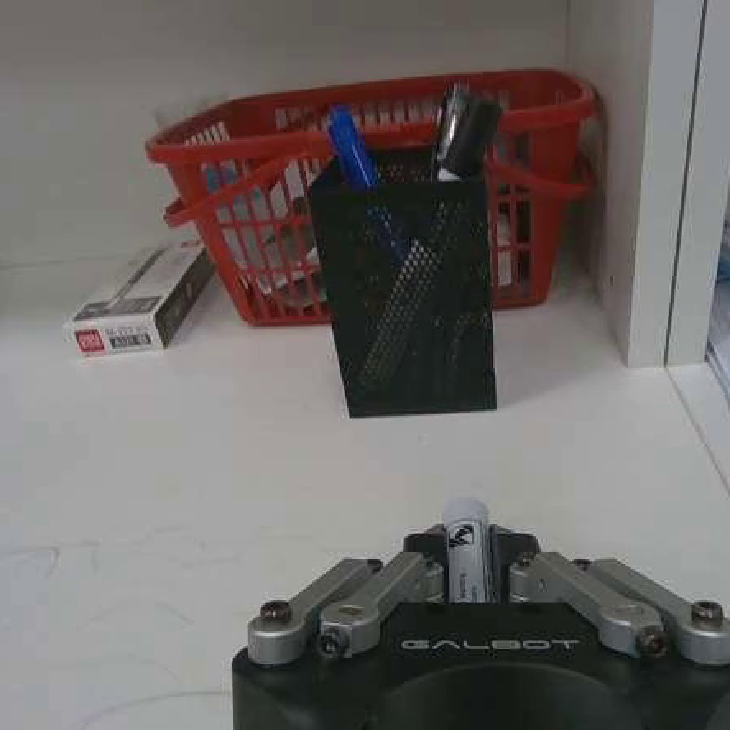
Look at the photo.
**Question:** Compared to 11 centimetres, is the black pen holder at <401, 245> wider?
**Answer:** No

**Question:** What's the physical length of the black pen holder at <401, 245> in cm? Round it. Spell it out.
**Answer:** Thirteen centimetres

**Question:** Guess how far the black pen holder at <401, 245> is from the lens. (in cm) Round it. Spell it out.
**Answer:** Twenty-six centimetres

